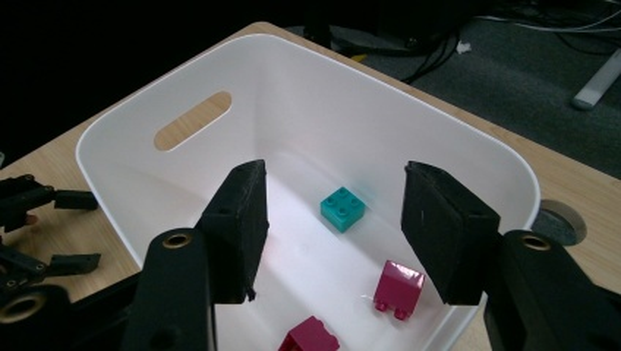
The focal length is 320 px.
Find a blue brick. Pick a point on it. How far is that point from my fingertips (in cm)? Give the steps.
Where the fingertips would meet: at (334, 194), depth ≈ 11.2 cm
Blue brick: at (343, 206), depth ≈ 30.1 cm
Forward = object depth - fingertip depth = 30.1 - 11.2 = 18.9 cm
Right of the fingertips ≈ 2.3 cm
Down from the fingertips ≈ 2.3 cm
Distance = √(forward² + right² + down²) = √(18.9² + 2.3² + 2.3²) = 19.2 cm
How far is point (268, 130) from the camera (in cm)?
35.5
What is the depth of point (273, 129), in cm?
35.3
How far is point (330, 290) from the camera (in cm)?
28.1
